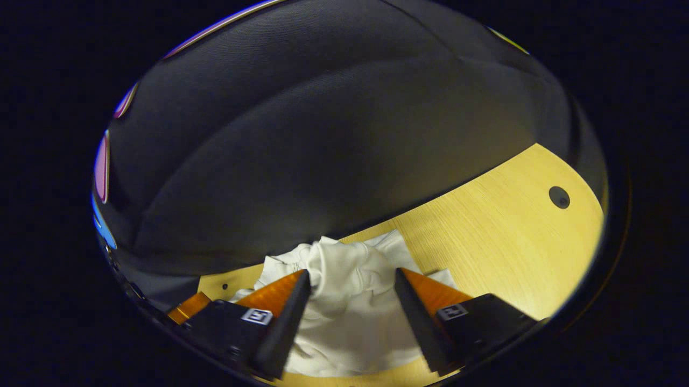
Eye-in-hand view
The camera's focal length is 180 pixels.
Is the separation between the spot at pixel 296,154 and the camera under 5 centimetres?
no
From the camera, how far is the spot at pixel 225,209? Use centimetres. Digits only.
14.9
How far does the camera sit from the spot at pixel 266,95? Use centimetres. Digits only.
8.3
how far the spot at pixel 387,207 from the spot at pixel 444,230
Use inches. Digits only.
3.8
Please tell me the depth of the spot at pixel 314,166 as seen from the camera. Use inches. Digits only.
5.6
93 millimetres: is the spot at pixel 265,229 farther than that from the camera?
yes
